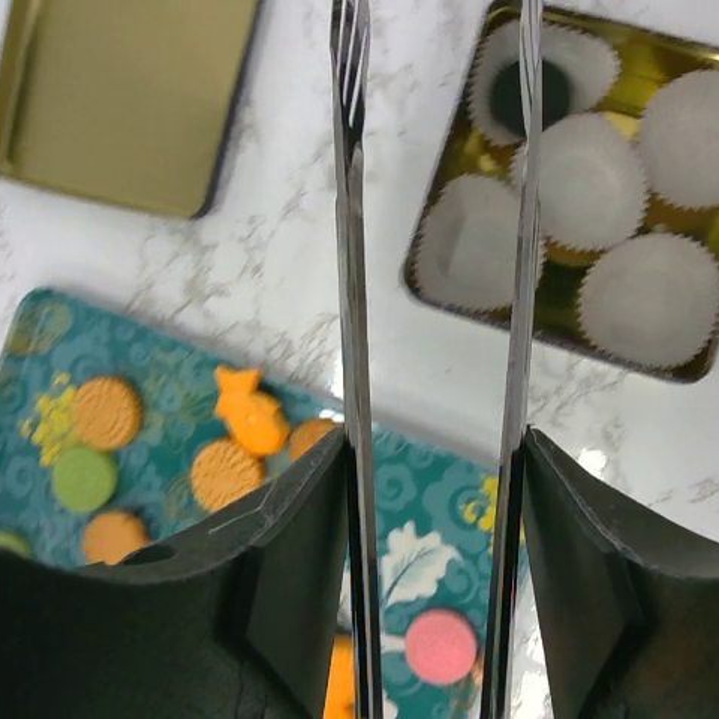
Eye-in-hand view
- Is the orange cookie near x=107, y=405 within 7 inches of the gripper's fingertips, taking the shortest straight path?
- Nope.
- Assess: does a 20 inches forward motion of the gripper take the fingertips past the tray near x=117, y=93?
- Yep.
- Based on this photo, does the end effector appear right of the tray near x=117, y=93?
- Yep.
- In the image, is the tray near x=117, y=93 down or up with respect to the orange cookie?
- Up.
